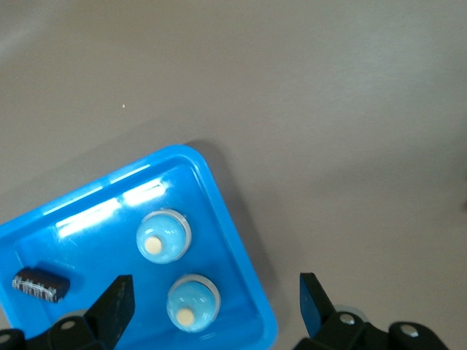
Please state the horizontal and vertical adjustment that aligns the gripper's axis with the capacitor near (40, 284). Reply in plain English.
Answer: 235 millimetres left and 100 millimetres down.
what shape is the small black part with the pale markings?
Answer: a cylinder
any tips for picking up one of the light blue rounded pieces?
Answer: Grip it gently around its sides and lift straight up so it clears its neighbour.
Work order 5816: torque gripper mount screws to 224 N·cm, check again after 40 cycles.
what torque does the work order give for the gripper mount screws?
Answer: The work order gives 224 N·cm for the gripper mount screws.
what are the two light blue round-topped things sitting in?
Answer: a blue tray
